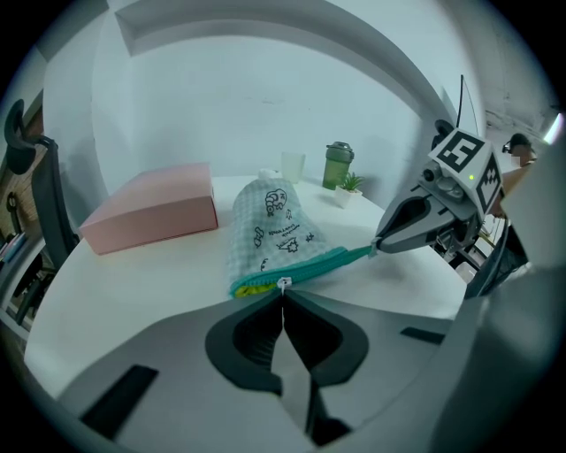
**Measure how far the surface at <363, 199> and the surface at <164, 172> are from each other.**
Roughly 0.618 metres.

**Locate the pouch with one point. If it isn't there, say 'skip'.**
<271, 225>

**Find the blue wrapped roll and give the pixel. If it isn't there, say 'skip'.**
skip

